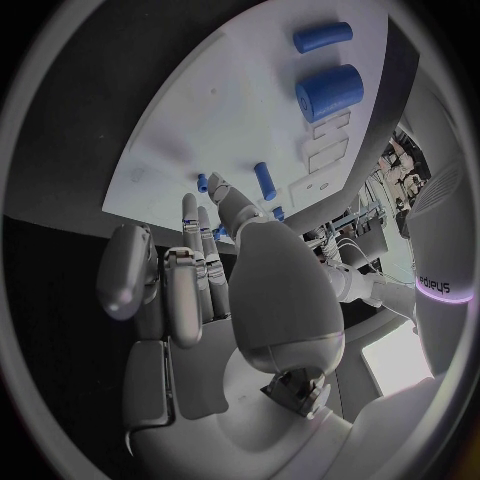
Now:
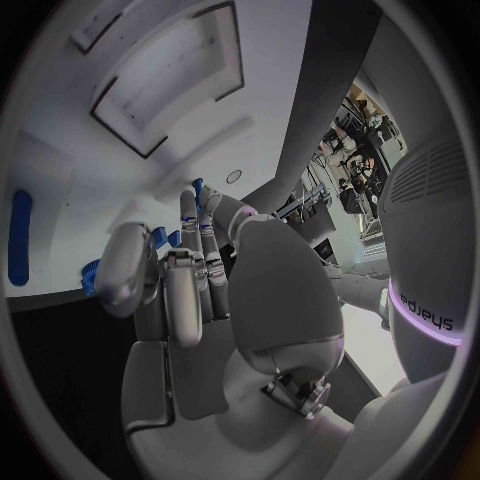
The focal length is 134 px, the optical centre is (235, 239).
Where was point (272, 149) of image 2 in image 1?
[343, 174]
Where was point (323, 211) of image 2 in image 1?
[377, 229]
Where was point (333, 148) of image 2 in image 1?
[391, 164]
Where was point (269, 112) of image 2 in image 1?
[346, 158]
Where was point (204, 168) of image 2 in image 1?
[314, 180]
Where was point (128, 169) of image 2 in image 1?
[290, 173]
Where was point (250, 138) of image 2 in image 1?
[335, 169]
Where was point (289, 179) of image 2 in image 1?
[350, 192]
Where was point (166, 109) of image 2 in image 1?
[321, 161]
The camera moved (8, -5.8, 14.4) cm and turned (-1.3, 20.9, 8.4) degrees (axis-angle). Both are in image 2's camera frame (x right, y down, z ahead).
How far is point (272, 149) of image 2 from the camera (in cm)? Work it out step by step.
Same point in image 1: (343, 174)
Lens distortion: too large to triangulate
Depth ≈ 17.0 cm
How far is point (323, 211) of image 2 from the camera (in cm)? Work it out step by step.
Same point in image 1: (377, 229)
Lens distortion: too large to triangulate
Depth ≈ 130.2 cm
